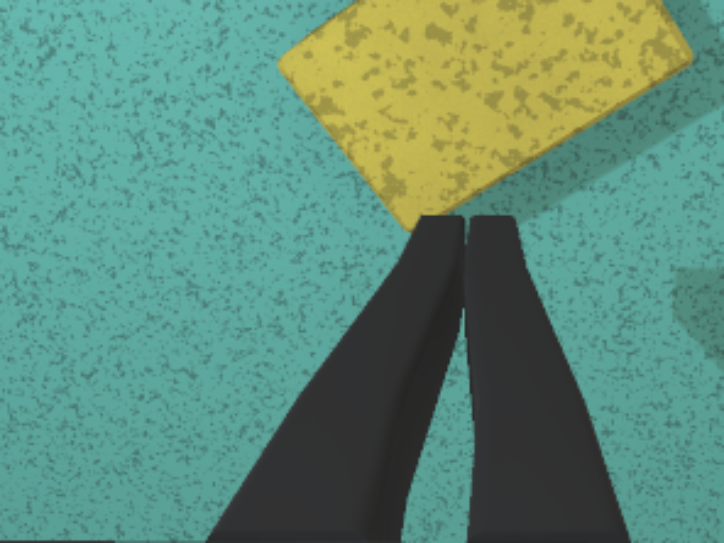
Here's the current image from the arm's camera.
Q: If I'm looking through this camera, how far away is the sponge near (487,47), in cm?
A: 21.1 cm
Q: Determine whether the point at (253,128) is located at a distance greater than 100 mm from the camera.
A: yes
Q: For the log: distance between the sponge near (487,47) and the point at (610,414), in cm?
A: 14.7 cm
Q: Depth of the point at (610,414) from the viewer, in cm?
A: 29.5 cm
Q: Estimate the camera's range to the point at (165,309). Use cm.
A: 30.9 cm
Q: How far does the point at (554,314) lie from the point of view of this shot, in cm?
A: 28.1 cm
